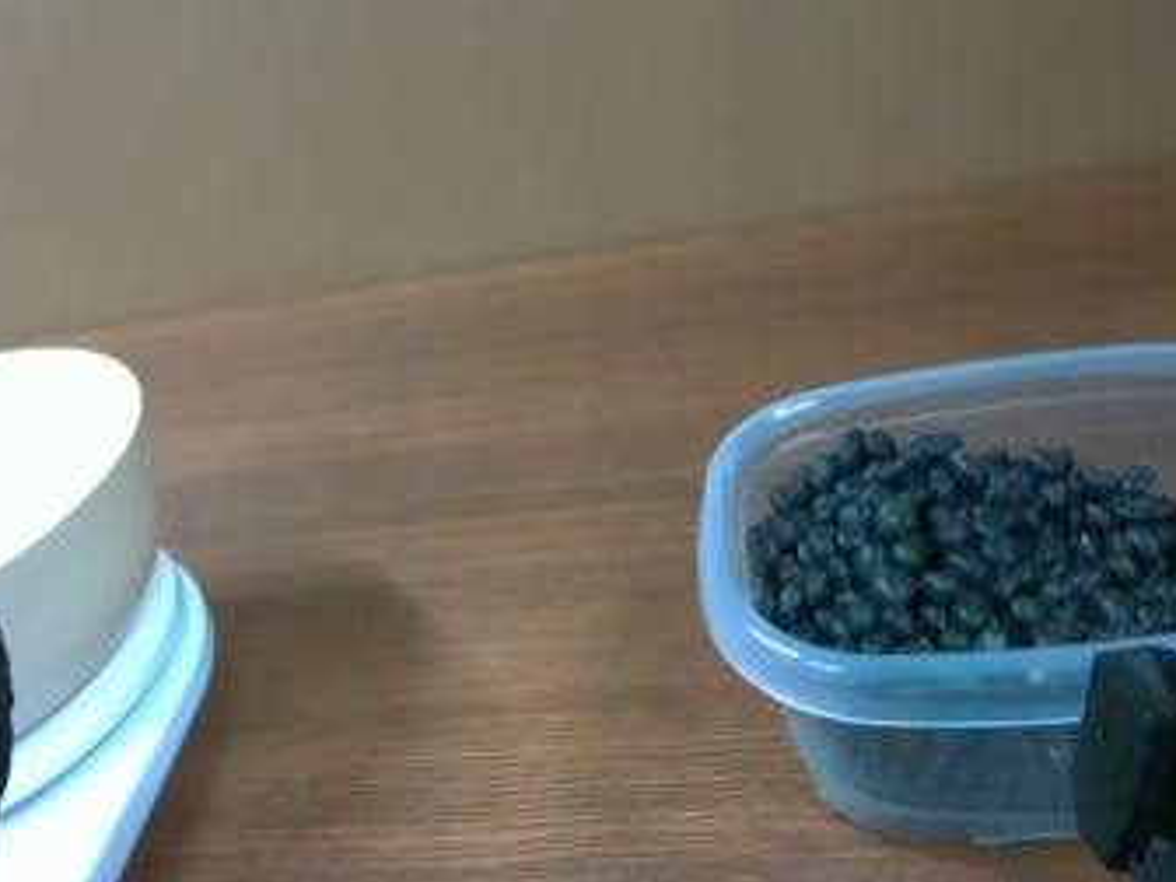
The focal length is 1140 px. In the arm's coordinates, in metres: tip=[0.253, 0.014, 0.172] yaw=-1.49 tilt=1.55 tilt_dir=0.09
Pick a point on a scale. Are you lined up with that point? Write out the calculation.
Scale: at (96, 757)
Spot straight below the gripper: below the picture
Gap right in the picture: about -0.172 m
Gap up in the picture: about 0.161 m
Picture right, in the arm's axes = (cos(yaw), sin(yaw)) = (cos(-1.49), sin(-1.49)) = (0.081, -0.997)
Picture up, in the arm's axes = (-sin(yaw), cos(yaw)) = (0.997, 0.081)
Move = gap right * picture right + gap up * picture up = -0.172 * (0.081, -0.997) + 0.161 * (0.997, 0.081) = (0.147, 0.185) m
Target = tip + move = (0.253, 0.014) + (0.147, 0.185) = (0.400, 0.199) m
Length of the move = sqrt(0.147^2 + 0.185^2) = 0.236 m
Lined up (within 0.02 m)? 0.236 >= 0.02, so no
